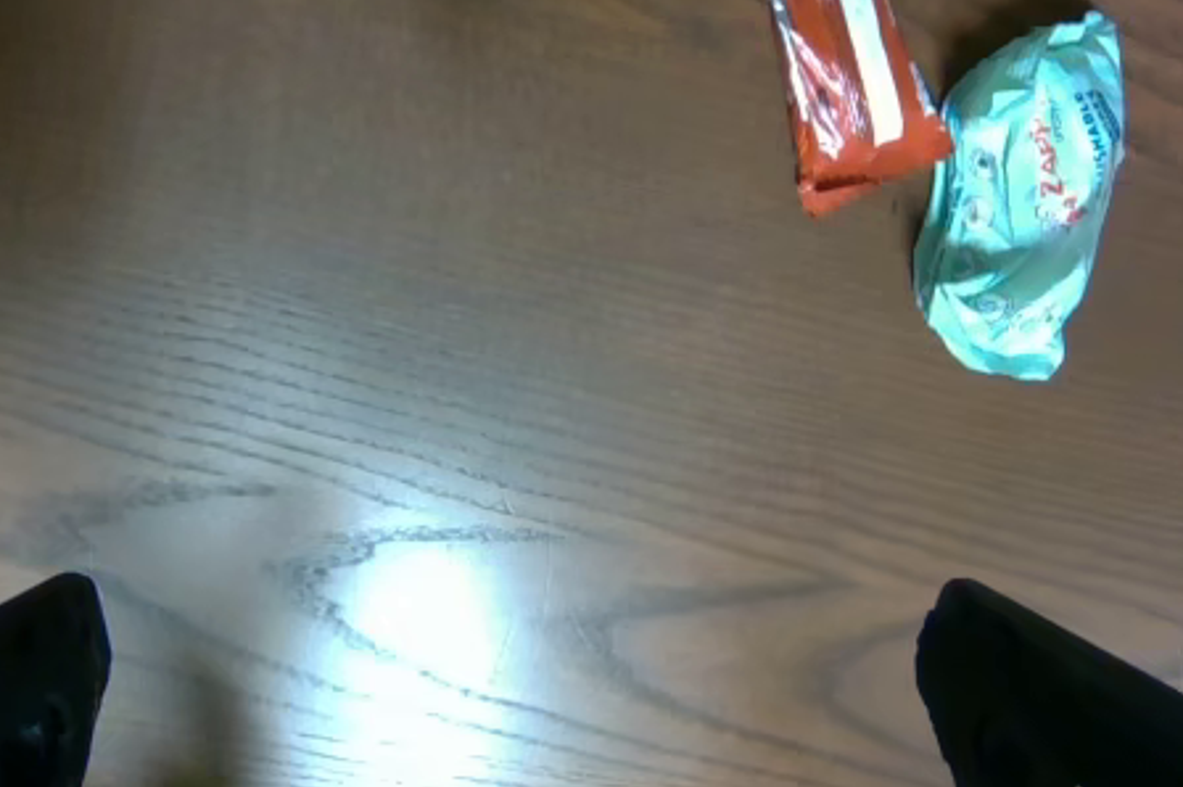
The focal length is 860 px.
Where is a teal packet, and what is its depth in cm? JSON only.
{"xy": [1020, 199], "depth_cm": 27.5}
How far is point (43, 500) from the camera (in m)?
0.31
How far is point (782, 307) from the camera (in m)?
0.31
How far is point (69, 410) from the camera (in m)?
0.30
